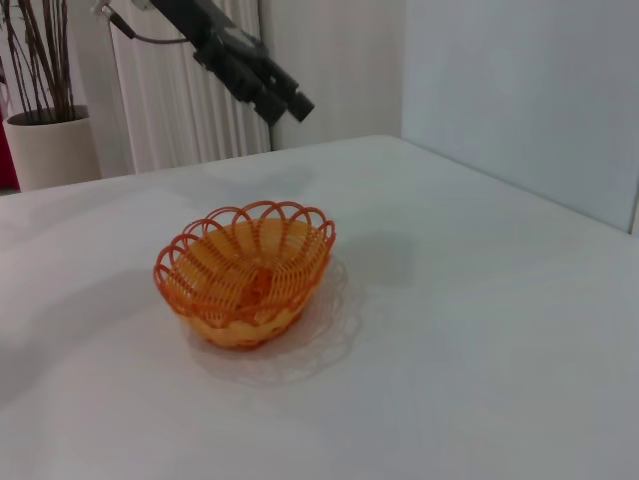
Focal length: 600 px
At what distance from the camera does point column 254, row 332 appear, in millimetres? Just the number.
395
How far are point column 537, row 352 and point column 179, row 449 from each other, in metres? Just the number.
0.228
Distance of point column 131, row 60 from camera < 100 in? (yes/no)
Yes
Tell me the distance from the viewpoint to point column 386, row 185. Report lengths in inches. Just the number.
27.5
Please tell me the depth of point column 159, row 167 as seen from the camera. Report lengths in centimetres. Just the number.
176.2
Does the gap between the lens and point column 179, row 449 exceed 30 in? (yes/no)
No
